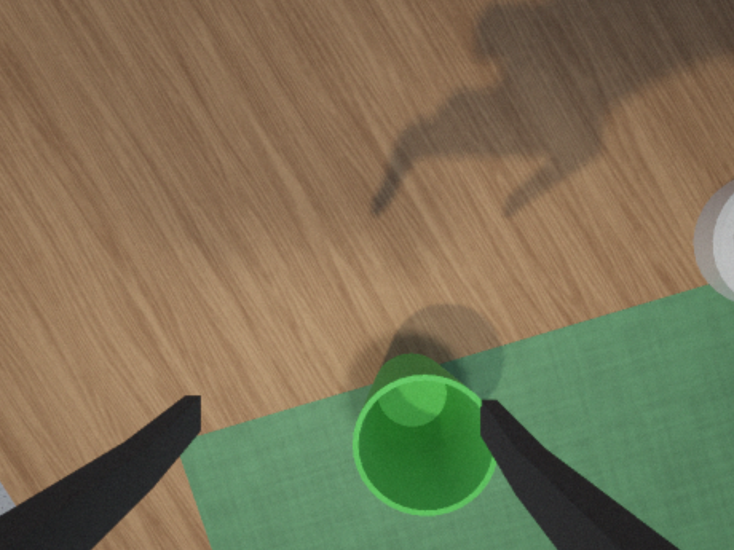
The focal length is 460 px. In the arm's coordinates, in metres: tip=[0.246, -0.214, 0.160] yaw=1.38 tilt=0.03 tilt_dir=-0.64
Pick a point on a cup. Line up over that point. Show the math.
Cup: at (422, 439)
Spot straight below the gripper: (357, 300)
Gap right in the picture ≈ 0.043 m
Gap up in the picture ≈ -0.090 m
Picture right, in the arm's axes = (cos(yaw), sin(yaw)) = (cos(1.38), sin(1.38)) = (0.190, 0.982)
Picture up, in the arm's axes = (-sin(yaw), cos(yaw)) = (-0.982, 0.190)
Move = gap right × picture right + gap up × picture up = 0.043 × (0.190, 0.982) + (-0.090) × (-0.982, 0.190) = (0.097, 0.025) m
Target = tip + move = (0.246, -0.214) + (0.097, 0.025) = (0.343, -0.189) m
Length of the move = √(0.097² + 0.025²) = 0.100 m
Lined up already (within 0.02 m)? 0.100 ≥ 0.02, so no
